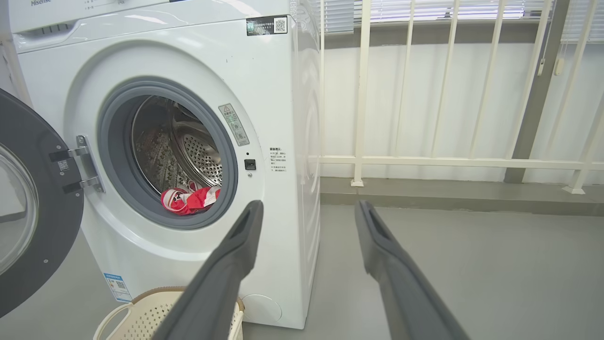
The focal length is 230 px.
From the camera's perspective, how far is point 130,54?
434 millimetres

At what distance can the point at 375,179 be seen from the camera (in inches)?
61.33

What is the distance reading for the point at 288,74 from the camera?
0.39 metres

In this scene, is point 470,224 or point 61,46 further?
point 470,224

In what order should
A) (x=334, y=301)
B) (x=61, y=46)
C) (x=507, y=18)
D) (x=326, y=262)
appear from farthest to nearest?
1. (x=507, y=18)
2. (x=326, y=262)
3. (x=334, y=301)
4. (x=61, y=46)

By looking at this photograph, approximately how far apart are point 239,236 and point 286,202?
394mm

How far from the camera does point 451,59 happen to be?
3.778 feet

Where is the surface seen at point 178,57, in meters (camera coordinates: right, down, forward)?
(-0.232, -0.244, 0.423)

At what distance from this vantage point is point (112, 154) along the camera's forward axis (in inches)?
21.29

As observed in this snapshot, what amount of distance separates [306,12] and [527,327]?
3.220ft

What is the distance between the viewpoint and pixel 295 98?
415 millimetres

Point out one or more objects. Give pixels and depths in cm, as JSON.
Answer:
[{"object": "white railing", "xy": [363, 95], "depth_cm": 125.3}]

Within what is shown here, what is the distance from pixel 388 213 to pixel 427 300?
4.258 feet

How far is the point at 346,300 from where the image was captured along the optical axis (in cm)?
73.7

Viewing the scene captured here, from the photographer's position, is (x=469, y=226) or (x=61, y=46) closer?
(x=61, y=46)

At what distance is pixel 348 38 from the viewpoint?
1245 mm

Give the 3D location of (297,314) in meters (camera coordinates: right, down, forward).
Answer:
(-0.014, 0.333, 0.600)

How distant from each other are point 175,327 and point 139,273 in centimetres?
76.0
